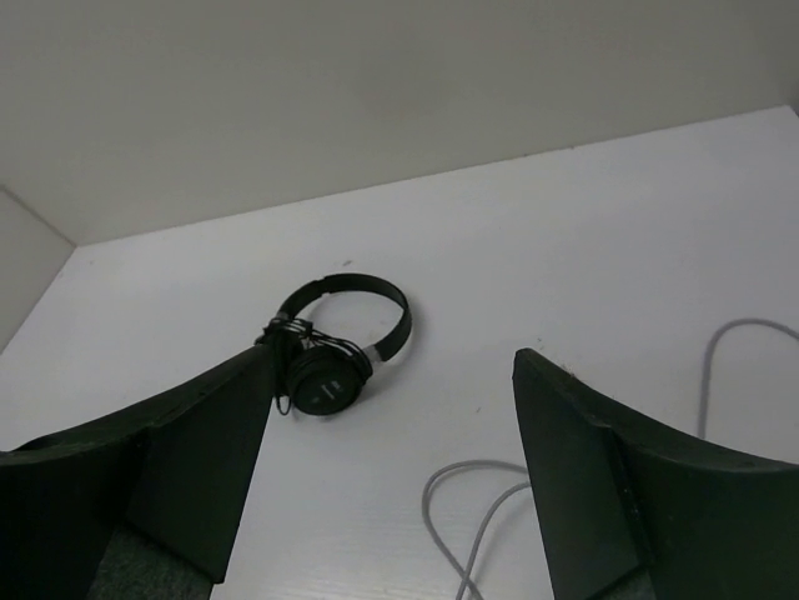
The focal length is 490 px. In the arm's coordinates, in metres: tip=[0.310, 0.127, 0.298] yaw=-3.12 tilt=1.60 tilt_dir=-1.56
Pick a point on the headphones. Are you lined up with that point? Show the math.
Headphones: pixel (322, 369)
Going straight down, the gripper lands at: (539, 571)
Error right in the picture ≈ -0.159 m
Error up in the picture ≈ 0.164 m
Picture right, in the arm's axes = (cos(yaw), sin(yaw)) = (cos(-3.12), sin(-3.12)) = (-1.000, -0.022)
Picture up, in the arm's axes = (-sin(yaw), cos(yaw)) = (0.022, -1.000)
Move = error right * picture right + error up * picture up = -0.159 * (-1.000, -0.022) + 0.164 * (0.022, -1.000) = (0.163, -0.161) m
Target = tip + move = (0.310, 0.127) + (0.163, -0.161) = (0.473, -0.034) m
Distance to move = sqrt(0.163^2 + (-0.161)^2) = 0.229 m
Lined up (within 0.02 m)? 0.229 >= 0.02, so no
